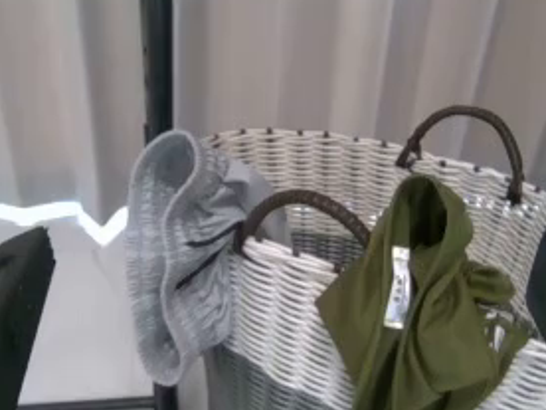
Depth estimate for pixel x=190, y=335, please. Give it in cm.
57.9 centimeters

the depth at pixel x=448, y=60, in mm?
1462 millimeters

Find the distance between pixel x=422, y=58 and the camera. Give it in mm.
1460 millimeters

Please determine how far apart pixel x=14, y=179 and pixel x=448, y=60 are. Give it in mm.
998 millimeters

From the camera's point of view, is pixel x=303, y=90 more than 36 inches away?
Yes

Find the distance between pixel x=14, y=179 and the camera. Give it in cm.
142.2 centimeters

